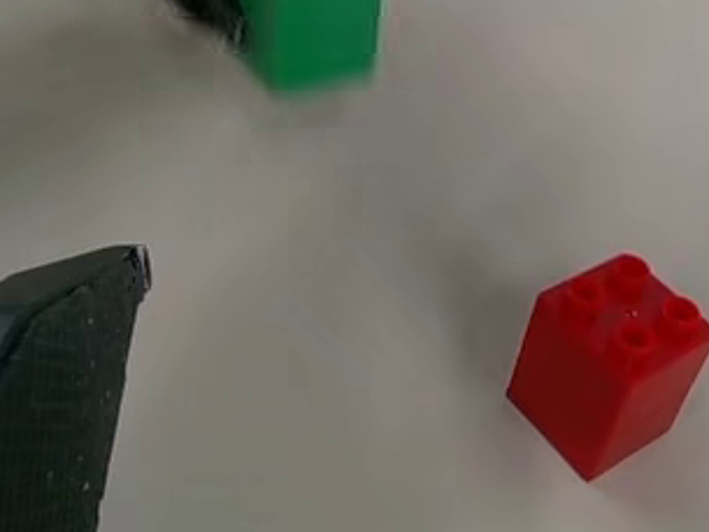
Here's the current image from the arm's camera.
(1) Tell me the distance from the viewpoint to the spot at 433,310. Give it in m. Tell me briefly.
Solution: Close to 0.26 m.
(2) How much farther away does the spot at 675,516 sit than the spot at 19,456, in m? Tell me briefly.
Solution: by 0.14 m
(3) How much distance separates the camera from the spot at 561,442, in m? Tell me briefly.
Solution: I'd say 0.22 m.
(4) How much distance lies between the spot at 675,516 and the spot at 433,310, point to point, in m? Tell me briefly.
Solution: I'd say 0.08 m.
